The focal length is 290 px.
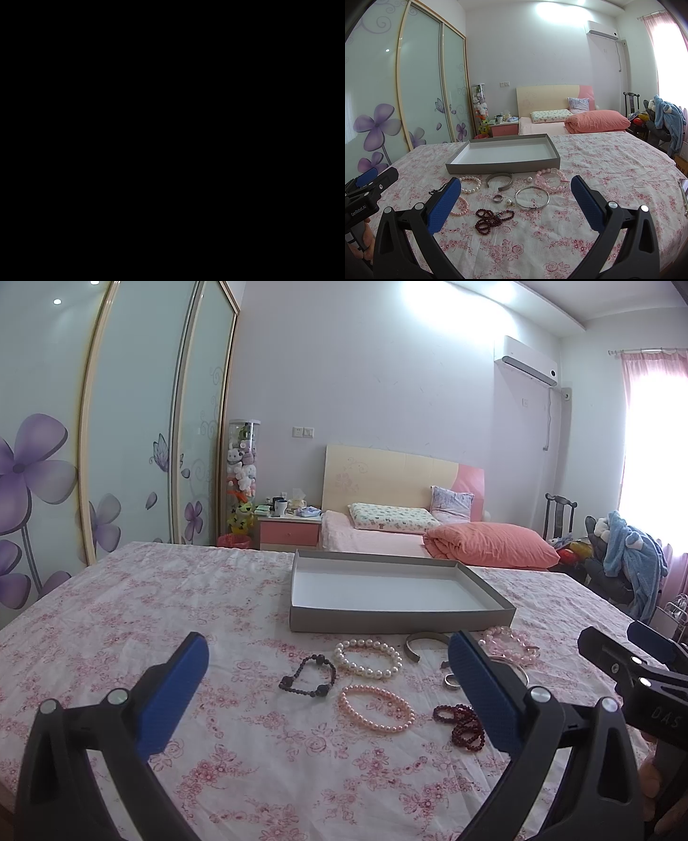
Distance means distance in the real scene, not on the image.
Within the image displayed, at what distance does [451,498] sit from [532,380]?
1.793 meters

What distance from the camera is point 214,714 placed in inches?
7.89

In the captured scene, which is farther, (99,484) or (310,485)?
(310,485)

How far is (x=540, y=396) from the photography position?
2223 mm

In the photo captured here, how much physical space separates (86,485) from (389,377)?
228.7cm

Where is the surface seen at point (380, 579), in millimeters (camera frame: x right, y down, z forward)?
(63, 33, 503)

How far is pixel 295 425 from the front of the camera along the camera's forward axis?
213.3cm

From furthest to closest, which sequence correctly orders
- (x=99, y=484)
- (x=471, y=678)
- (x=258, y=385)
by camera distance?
1. (x=258, y=385)
2. (x=99, y=484)
3. (x=471, y=678)

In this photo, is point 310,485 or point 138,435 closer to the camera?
point 138,435

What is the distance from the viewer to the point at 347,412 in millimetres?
2144

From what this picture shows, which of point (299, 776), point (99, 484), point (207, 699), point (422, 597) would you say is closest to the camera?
point (299, 776)

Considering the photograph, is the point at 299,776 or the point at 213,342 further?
the point at 213,342

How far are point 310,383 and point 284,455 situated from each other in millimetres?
641

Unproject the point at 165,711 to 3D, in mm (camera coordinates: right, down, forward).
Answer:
(-52, 45, 65)

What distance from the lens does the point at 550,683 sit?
0.262 m

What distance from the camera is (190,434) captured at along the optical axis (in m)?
1.488

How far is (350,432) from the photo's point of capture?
220.6 cm

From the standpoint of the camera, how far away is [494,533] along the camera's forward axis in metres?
1.380

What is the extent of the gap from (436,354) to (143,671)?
111.83 inches

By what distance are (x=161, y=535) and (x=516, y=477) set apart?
3067mm

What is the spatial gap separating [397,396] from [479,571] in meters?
2.071

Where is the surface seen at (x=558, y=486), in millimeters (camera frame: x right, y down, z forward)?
(2415, -803, 2537)

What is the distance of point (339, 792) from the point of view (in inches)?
6.04
